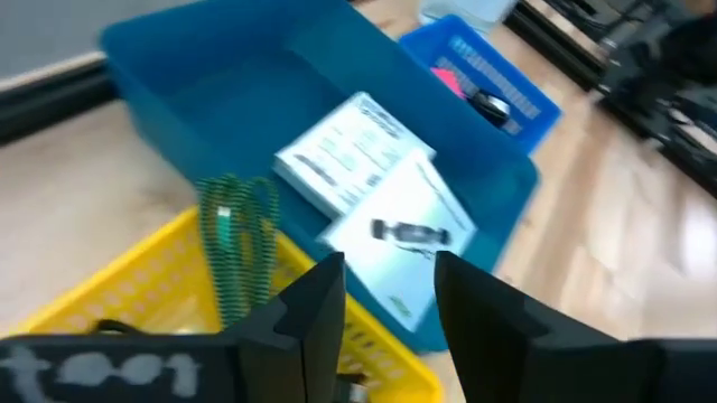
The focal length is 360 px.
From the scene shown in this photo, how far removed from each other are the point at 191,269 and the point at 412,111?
217 millimetres

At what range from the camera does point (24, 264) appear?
0.608 ft

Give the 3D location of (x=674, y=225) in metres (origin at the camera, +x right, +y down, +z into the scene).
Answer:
(0.394, 0.025, 0.450)

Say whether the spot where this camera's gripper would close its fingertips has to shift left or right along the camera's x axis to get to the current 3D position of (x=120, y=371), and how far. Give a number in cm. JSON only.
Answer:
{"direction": "left", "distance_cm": 3.3}

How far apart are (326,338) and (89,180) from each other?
0.710 feet

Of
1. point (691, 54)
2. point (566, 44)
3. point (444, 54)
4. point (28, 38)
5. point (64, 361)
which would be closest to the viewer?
point (64, 361)

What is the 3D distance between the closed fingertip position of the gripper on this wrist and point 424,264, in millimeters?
147

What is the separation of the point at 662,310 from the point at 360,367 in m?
0.34

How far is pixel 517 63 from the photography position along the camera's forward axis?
505mm

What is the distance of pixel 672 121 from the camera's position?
538 millimetres

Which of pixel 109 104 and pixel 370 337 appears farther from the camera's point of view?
pixel 109 104

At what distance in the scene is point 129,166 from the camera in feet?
0.76

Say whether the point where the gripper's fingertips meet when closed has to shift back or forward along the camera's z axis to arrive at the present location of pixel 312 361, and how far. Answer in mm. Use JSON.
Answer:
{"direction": "back", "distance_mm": 47}

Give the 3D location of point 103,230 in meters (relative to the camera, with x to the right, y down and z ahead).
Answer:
(-0.148, 0.014, 0.207)

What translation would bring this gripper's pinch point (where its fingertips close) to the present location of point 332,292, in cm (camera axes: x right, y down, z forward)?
(-1.6, 0.0, -3.1)

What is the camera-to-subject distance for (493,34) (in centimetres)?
52.3

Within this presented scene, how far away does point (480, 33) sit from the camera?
46.4 centimetres

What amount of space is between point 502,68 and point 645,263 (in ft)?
0.86

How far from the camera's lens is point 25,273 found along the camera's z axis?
0.18 metres

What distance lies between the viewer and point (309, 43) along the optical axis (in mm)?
331

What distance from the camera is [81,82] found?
0.747 ft

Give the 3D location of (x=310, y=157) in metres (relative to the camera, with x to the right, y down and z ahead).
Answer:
(-0.036, -0.035, 0.263)

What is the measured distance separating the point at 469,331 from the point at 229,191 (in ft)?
0.42

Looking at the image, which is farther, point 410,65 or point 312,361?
point 410,65

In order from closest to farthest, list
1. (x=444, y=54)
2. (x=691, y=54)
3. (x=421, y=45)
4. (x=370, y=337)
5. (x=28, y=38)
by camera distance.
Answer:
1. (x=370, y=337)
2. (x=28, y=38)
3. (x=421, y=45)
4. (x=444, y=54)
5. (x=691, y=54)

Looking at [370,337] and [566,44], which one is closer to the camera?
[370,337]

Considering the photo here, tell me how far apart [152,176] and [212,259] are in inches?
4.22
